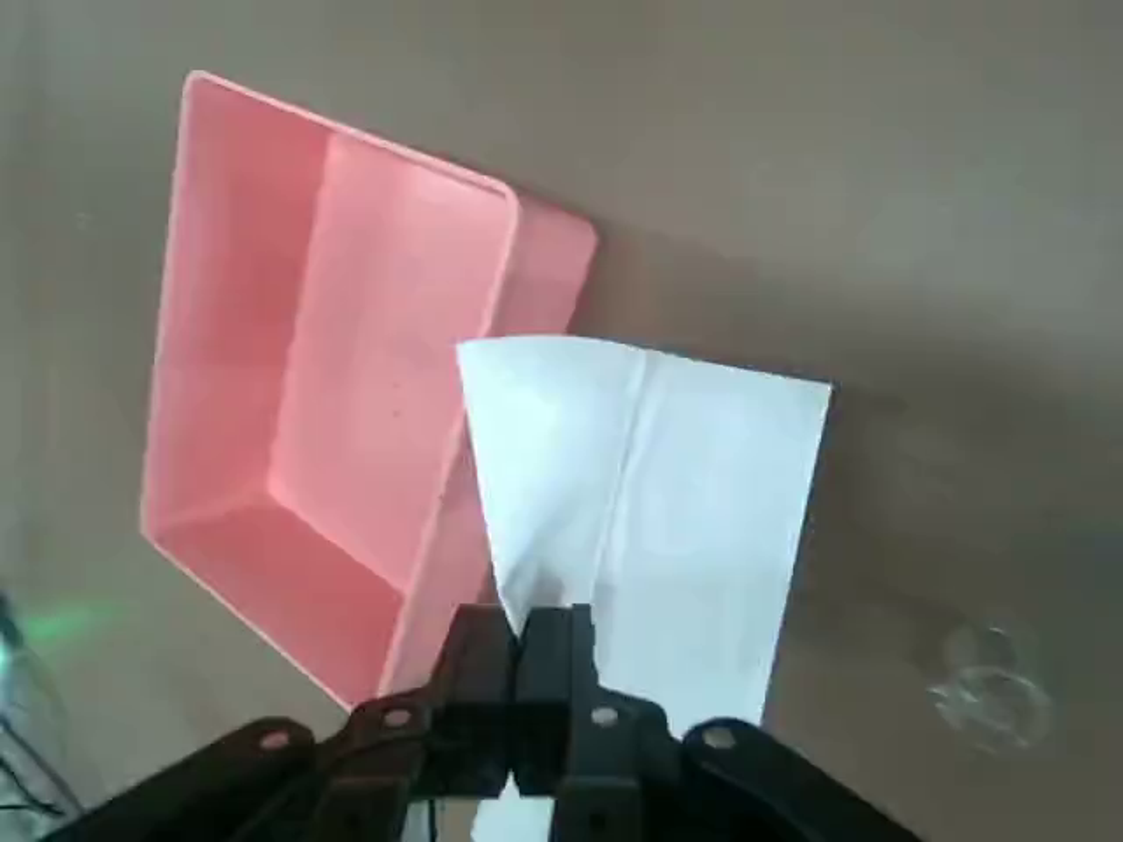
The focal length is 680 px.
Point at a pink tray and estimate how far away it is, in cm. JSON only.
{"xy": [337, 255], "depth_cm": 48.5}
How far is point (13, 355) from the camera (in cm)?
75.0
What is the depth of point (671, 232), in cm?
36.8
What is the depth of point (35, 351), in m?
0.723
